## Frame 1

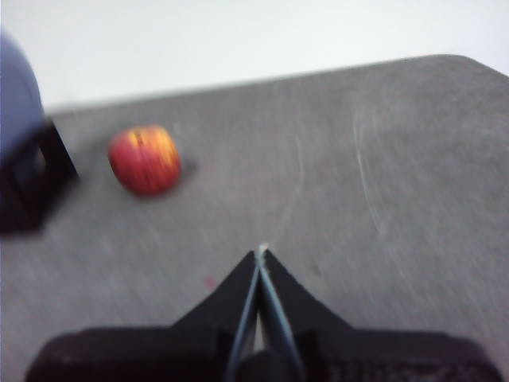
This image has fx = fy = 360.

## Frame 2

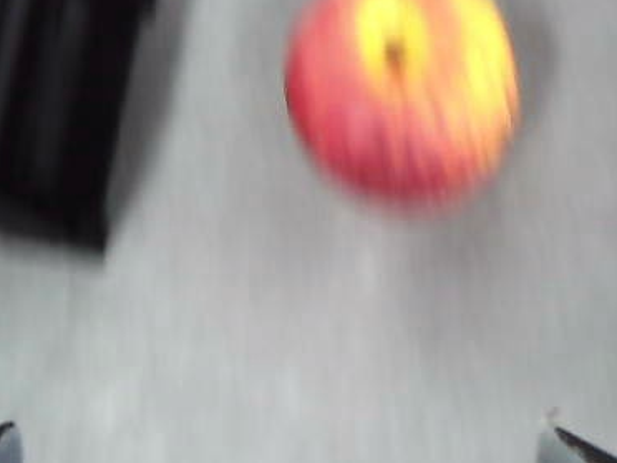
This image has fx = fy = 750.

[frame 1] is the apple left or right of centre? left
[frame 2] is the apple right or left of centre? right
